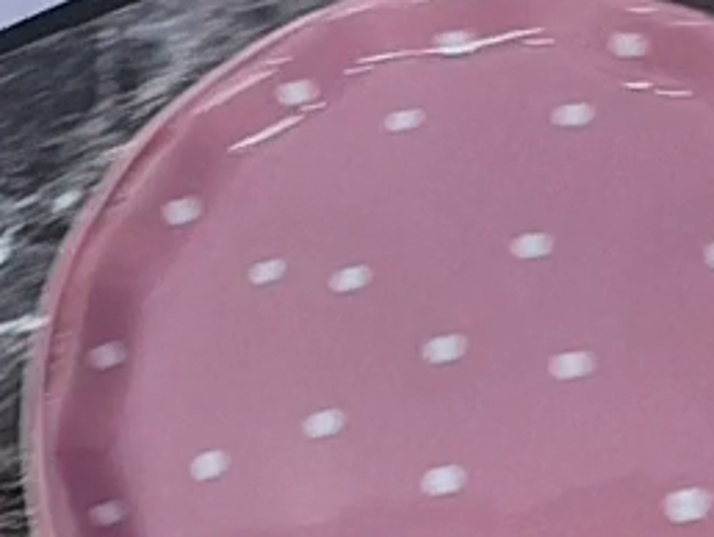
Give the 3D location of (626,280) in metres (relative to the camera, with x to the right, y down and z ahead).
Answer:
(0.056, 0.002, 0.192)

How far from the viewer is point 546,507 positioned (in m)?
0.180

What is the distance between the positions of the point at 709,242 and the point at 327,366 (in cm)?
8.9

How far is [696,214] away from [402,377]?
7.2cm

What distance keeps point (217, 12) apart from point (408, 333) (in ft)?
0.594

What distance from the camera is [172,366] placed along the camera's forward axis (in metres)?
0.230

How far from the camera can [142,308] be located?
23.7cm

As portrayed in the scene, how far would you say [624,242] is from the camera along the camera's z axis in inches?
7.70

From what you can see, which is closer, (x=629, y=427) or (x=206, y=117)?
(x=629, y=427)

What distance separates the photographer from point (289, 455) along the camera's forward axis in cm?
21.0

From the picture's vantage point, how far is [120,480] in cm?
22.2

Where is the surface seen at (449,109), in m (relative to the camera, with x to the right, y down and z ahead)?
(0.023, -0.038, 0.226)

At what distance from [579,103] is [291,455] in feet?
0.337

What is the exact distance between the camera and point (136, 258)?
243 millimetres

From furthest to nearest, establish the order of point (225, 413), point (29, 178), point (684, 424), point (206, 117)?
point (29, 178), point (206, 117), point (225, 413), point (684, 424)

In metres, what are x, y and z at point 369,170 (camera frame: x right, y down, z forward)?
(0.003, -0.024, 0.229)

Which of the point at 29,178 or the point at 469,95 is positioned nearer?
the point at 469,95

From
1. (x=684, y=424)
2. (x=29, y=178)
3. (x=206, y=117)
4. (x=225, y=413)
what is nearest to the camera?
(x=684, y=424)

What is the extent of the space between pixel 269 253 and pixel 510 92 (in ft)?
0.229

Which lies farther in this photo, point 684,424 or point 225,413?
point 225,413

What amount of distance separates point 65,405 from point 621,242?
14.2 cm

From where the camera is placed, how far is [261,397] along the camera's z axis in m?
0.218

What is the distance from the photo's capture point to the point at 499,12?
0.224 metres
